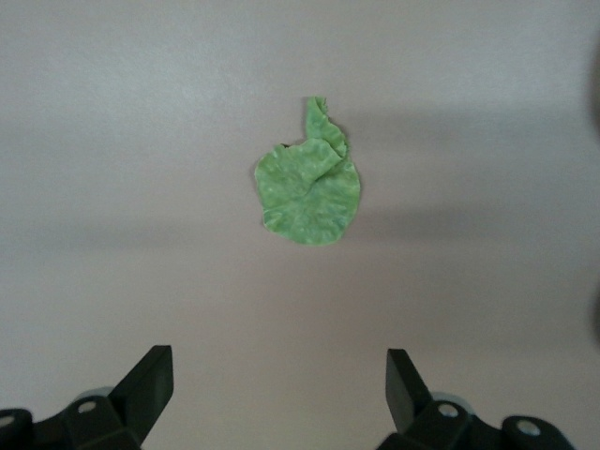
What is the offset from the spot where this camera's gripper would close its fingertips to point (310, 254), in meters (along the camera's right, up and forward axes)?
(0.019, 0.034, 0.240)

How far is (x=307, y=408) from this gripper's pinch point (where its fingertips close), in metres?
0.351

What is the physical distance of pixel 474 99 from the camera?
35.3cm

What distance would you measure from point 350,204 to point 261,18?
0.197m

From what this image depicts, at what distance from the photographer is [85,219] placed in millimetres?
391

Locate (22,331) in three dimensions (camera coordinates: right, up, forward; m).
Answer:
(-0.339, -0.124, 0.435)

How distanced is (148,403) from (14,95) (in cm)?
37.2

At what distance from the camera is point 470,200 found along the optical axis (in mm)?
384

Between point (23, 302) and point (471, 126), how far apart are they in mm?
534

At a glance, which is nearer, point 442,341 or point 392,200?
point 392,200

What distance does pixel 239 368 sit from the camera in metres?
0.451

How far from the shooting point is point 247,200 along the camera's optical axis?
1.264 ft

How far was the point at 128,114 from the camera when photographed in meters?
0.358

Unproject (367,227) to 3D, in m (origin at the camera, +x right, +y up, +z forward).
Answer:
(0.070, 0.002, 0.394)

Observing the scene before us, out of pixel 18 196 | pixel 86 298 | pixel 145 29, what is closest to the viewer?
pixel 145 29

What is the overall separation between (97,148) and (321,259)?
0.854 ft

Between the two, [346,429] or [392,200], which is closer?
[392,200]

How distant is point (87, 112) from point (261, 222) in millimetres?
203

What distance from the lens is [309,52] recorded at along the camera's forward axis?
341mm

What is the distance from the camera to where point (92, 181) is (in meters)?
0.378

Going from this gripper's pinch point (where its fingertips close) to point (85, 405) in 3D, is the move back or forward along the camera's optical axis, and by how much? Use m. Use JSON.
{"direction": "back", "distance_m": 0.060}

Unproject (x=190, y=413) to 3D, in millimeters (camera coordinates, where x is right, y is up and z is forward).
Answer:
(-147, -243, 474)

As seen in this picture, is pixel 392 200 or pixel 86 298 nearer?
pixel 392 200

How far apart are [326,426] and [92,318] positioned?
1.069ft

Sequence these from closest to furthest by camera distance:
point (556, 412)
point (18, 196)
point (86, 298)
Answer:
1. point (18, 196)
2. point (86, 298)
3. point (556, 412)

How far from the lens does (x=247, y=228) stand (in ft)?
1.295

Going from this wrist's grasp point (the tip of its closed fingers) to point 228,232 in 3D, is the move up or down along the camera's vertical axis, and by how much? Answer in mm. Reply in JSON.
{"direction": "up", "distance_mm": 58}
